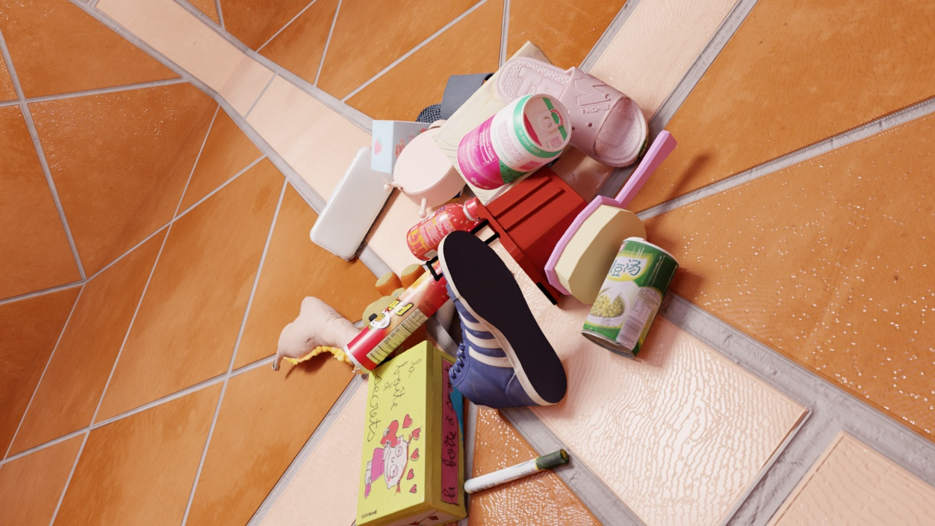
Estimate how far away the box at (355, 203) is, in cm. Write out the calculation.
Opposite edges: (370, 147), (314, 243)
Real span ≈ 21.1 cm
Apparent span = sqrt((370 - 314)^2 + (243 - 147)^2) = 111 px
Focal length ≈ 670 px
Distance = focal length * real span / apparent span = 670 * 21.1 / 111 = 127.4 cm
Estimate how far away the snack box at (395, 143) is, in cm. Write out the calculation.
Opposite edges: (372, 124), (430, 124)
Real span ≈ 10.5 cm
Apparent span = 430 - 372 = 58 px
Distance = focal length * real span / apparent span = 670 * 10.5 / 58 = 121.3 cm
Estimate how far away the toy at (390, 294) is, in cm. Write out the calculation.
Opposite edges: (392, 272), (392, 356)
Real span ≈ 12.8 cm
Apparent span = 356 - 272 = 84 px
Distance = focal length * real span / apparent span = 670 * 12.8 / 84 = 102.1 cm
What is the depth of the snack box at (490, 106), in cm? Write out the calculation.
Opposite edges: (448, 161), (549, 61)
Real span ≈ 21.1 cm
Apparent span = sqrt((549 - 448)^2 + (161 - 61)^2) = 142 px
Distance = focal length * real span / apparent span = 670 * 21.1 / 142 = 99.6 cm
